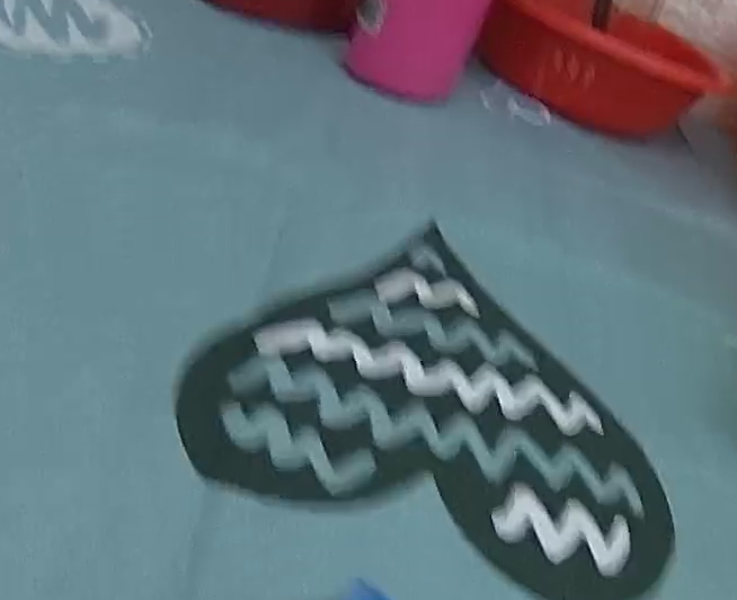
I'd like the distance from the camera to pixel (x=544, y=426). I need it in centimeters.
About 24.5 cm from the camera.
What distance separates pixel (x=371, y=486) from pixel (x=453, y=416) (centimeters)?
I'd say 4.1 cm.
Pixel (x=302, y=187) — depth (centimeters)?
That's 31.7 cm.
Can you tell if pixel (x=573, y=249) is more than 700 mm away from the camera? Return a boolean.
False
